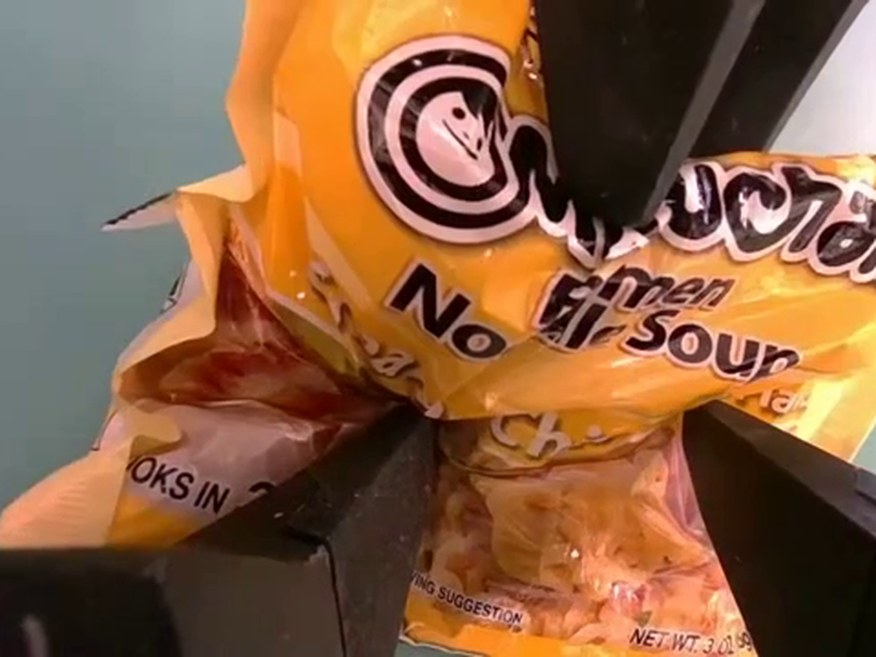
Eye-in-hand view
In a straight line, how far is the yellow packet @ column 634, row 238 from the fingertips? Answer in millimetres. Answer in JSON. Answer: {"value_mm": 43}
